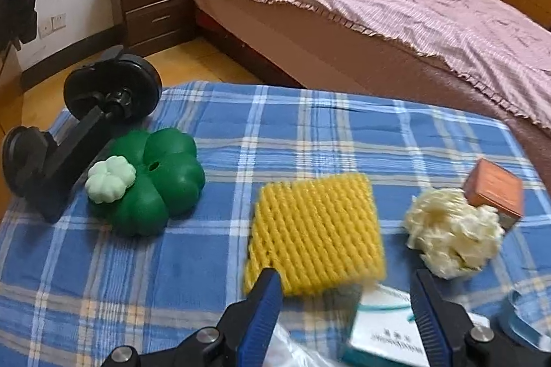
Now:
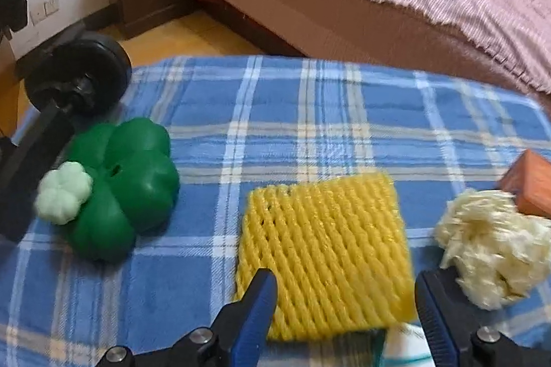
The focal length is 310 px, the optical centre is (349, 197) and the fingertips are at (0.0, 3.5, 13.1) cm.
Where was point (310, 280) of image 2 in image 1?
[306, 247]
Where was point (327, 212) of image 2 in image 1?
[319, 200]
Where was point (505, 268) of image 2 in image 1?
[457, 244]
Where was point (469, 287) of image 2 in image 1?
[429, 260]
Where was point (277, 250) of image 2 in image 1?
[282, 227]
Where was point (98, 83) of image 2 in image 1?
[134, 96]
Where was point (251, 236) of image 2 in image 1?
[262, 217]
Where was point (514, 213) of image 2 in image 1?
[465, 204]
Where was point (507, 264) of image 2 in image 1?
[458, 240]
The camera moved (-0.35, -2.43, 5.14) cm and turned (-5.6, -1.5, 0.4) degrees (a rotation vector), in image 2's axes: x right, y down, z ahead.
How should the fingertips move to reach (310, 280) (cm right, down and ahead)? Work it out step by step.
Same point in image 1: (306, 247)
Lens distortion: small
Without the rotation = (306, 247) rotated by (5.6, 1.5, -0.4) degrees = (315, 216)
Parallax in y = 216 - 280 = -64 px
Pixels from centre = 216 - 197 = 19 px
Depth = (focal length * move down - pixels from centre * move ahead) / parallax = (310 * (-2.43) - 19 * 5.14) / (-64) = (-753.3 - 97.66) / (-64) = -850.96 / (-64) = 13.3 cm
Right of the camera: about -1.8 cm
Down from the camera: about 3.7 cm
From the fingertips = (right, down, depth) - fingertips = (-1.8, 3.7, 13.3) - (0.0, 3.5, 13.1) = (-1.8, 0.2, 0.2) cm
If I closed now, would that point be between the fingertips? yes
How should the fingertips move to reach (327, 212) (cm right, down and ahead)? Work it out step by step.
Same point in image 1: (319, 200)
Lens distortion: small
Without the rotation = (319, 200) rotated by (5.6, 1.5, -0.4) degrees = (327, 170)
Parallax in y = 170 - 212 = -42 px
Pixels from centre = 170 - 197 = -27 px
Depth = (focal length * move down - pixels from centre * move ahead) / parallax = (310 * (-2.43) - (-27) * 5.14) / (-42) = (-753.3 - (-138.78)) / (-42) = -614.52 / (-42) = 14.6 cm
Right of the camera = (x - centre x) * depth / focal length = (327 - 349) * 14.6 / 310 = -1.0 cm
Down from the camera = (y - centre y) * depth / focal length = (212 - 197) * 14.6 / 310 = 0.7 cm
From the fingertips = (right, down, depth) - fingertips = (-1.0, 0.7, 14.6) - (0.0, 3.5, 13.1) = (-1.0, -2.8, 1.5) cm
If I closed now, would that point be between the fingertips? no
